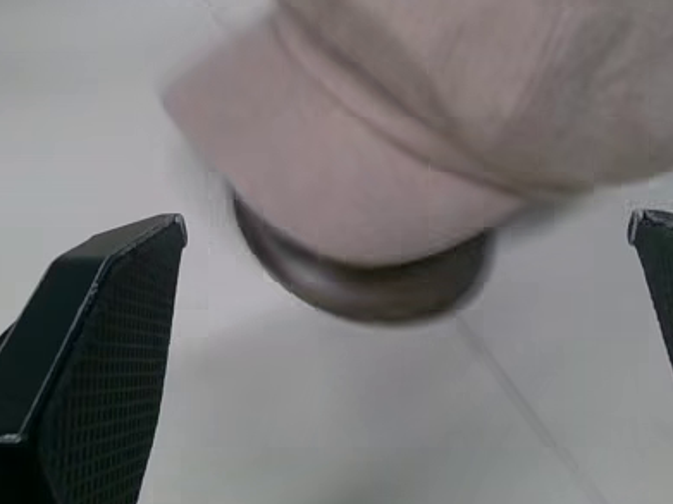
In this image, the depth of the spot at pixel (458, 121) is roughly 20.5 centimeters.
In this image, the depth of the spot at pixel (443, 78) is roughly 19.8 centimeters.
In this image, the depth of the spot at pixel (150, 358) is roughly 8.9 centimeters.
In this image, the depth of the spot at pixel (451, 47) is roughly 19.4 centimeters.
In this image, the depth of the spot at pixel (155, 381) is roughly 9.1 centimeters.
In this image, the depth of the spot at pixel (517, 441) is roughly 34.0 centimeters.
